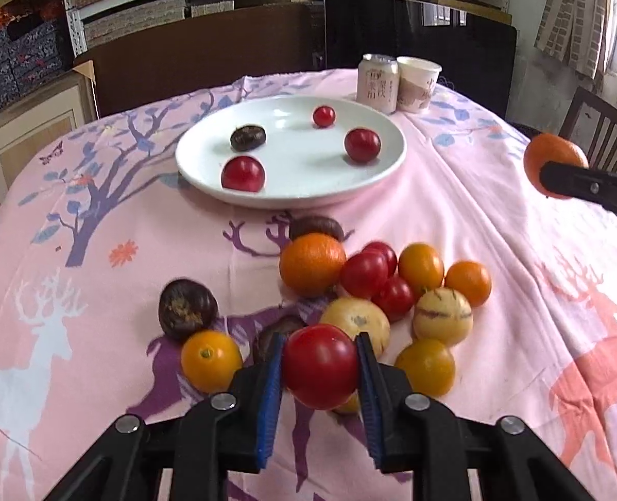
Depth comparison of the point at column 468, row 304 and the counter at column 478, row 214: the farther is the counter at column 478, row 214.
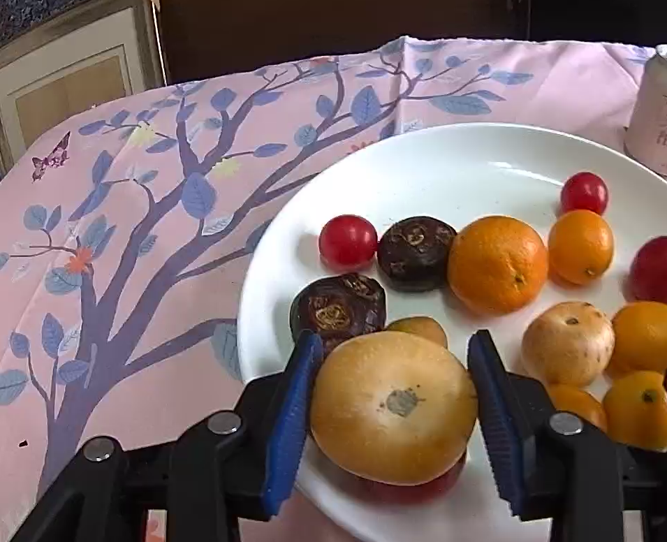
Depth comparison of the point at column 198, row 121 and the point at column 619, row 174: the farther is the point at column 198, row 121.
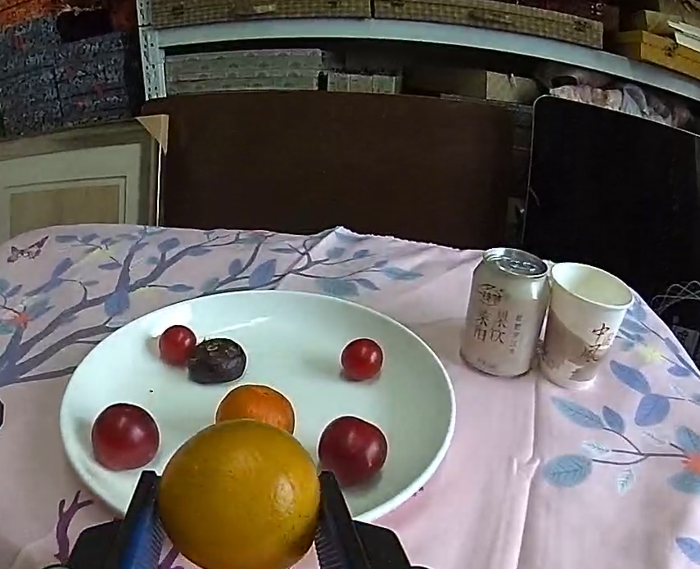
Depth comparison of the point at column 118, row 262 and the point at column 149, row 316: the farther is the point at column 118, row 262.
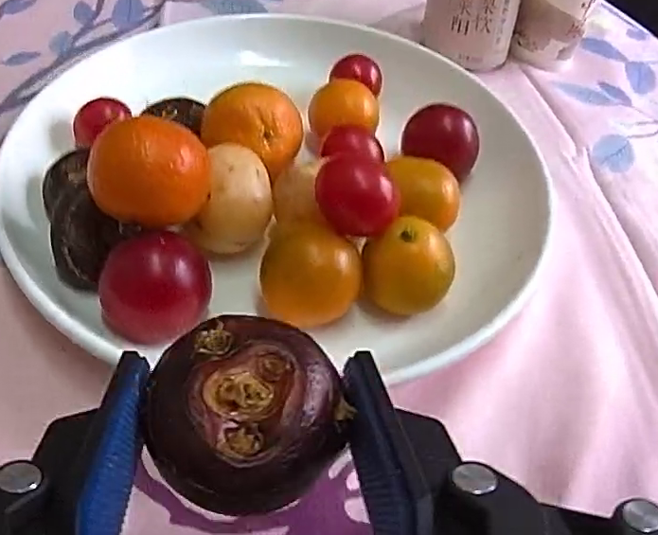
Depth comparison of the point at column 620, row 61 and the paper cup at column 561, row 2: the farther is the point at column 620, row 61.
